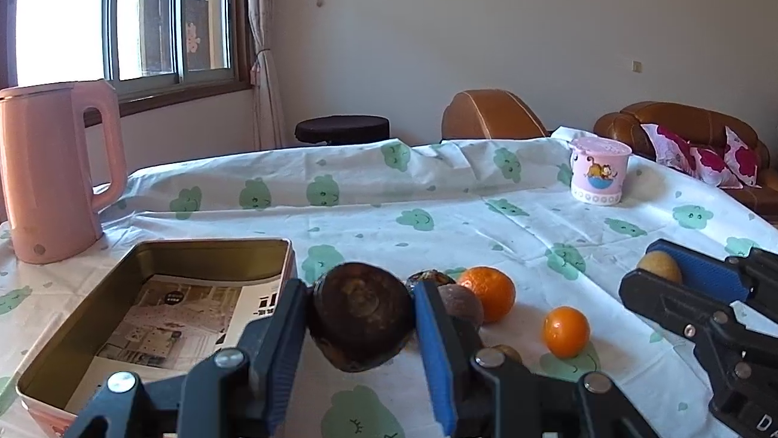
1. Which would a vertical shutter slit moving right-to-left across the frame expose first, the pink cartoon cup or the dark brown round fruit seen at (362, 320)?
The pink cartoon cup
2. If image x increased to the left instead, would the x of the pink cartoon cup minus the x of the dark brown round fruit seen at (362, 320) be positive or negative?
Negative
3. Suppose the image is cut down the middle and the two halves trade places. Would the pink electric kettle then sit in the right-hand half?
Yes
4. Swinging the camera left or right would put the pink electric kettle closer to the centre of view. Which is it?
Left
